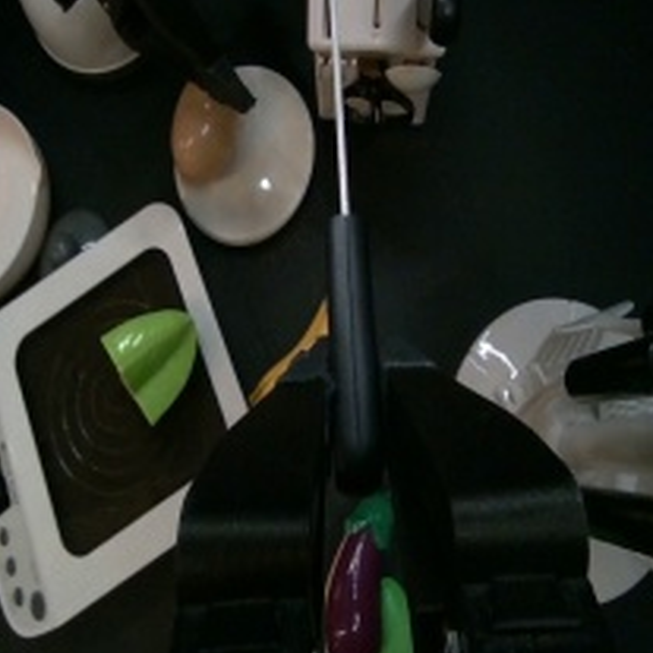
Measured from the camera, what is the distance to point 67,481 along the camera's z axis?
30.1 centimetres

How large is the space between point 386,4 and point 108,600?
1.026 feet

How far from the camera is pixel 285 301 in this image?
0.335 m

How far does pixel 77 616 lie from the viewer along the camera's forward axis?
31.9cm

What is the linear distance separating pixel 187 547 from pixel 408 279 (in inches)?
10.76

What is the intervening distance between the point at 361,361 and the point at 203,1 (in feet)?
1.127

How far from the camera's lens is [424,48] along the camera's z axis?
247 millimetres

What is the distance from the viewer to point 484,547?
72 millimetres

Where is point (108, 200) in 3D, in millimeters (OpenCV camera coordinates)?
(-159, -69, 359)

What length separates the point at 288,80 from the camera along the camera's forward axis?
1.180 feet

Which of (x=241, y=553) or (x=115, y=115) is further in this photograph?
(x=115, y=115)

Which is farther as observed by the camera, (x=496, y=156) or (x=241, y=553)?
(x=496, y=156)

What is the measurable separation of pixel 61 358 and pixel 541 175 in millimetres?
327

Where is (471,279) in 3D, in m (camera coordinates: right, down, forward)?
(0.096, -0.024, 0.327)

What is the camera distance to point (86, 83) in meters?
0.375

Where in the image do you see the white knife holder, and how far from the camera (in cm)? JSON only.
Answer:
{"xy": [389, 39], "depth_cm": 24.6}

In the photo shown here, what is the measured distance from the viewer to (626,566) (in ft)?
0.949

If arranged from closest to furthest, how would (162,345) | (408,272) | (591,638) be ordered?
(591,638), (162,345), (408,272)

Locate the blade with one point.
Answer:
(335, 70)
